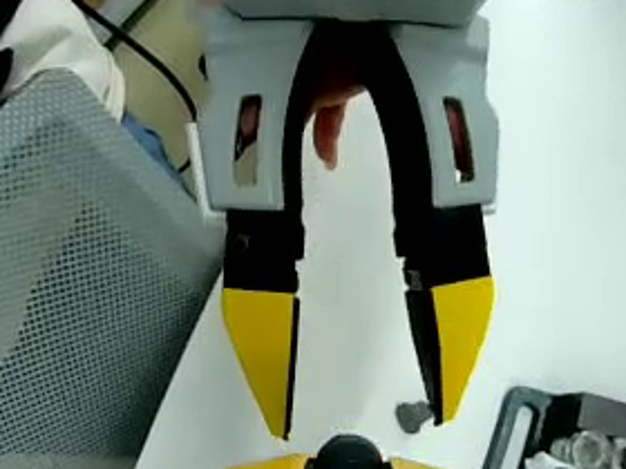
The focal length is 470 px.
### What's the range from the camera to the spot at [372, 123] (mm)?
337

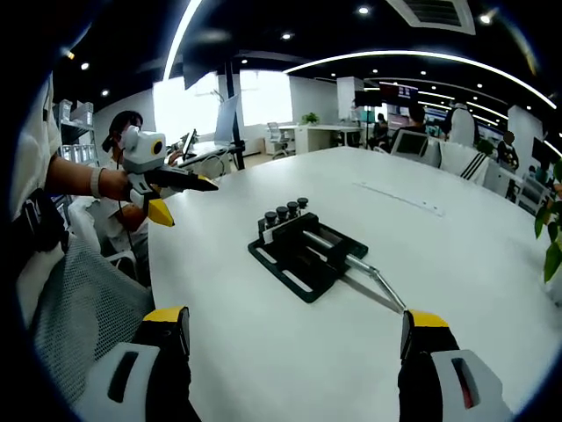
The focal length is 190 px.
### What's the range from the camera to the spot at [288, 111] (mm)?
4256

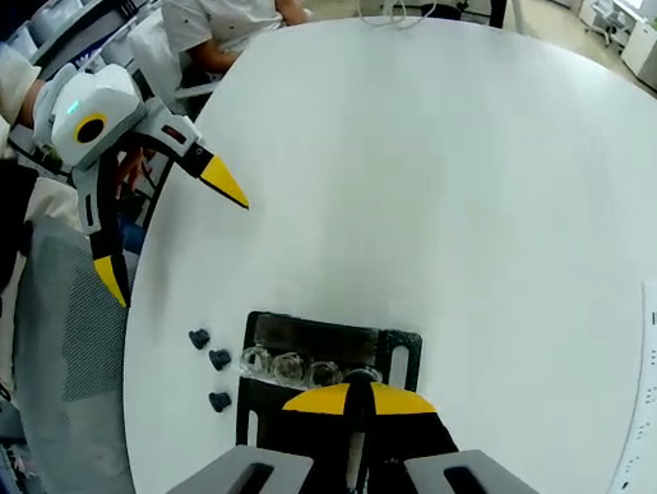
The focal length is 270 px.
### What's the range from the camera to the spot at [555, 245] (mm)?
177

